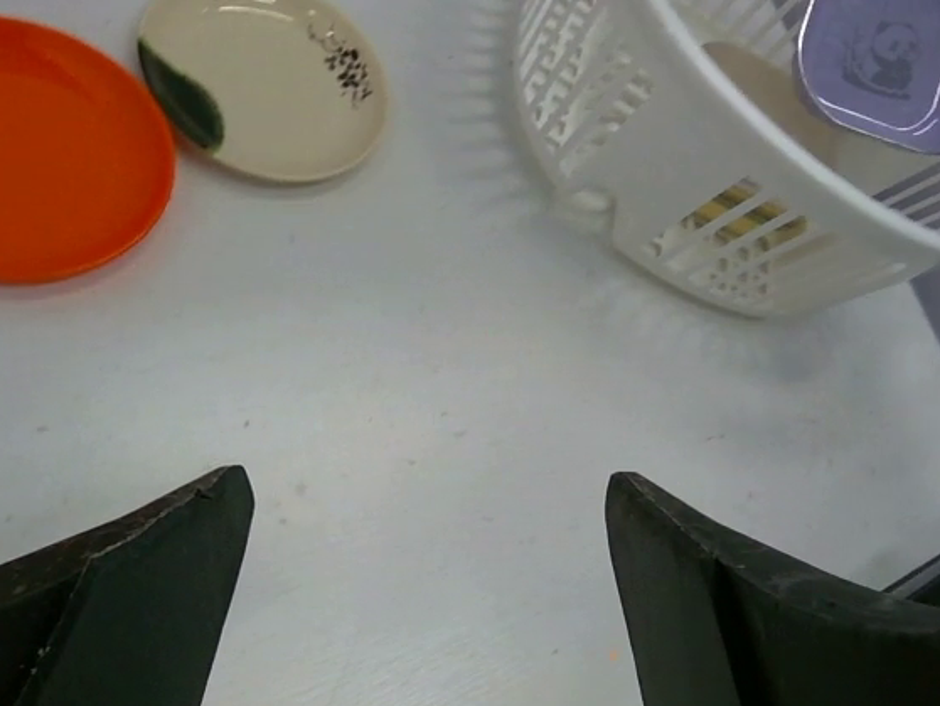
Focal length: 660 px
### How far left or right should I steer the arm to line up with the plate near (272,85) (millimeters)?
left by 109

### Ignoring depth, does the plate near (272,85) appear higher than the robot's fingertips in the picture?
yes

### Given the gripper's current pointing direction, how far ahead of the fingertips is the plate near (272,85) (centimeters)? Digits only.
33.8

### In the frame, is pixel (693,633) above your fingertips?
no

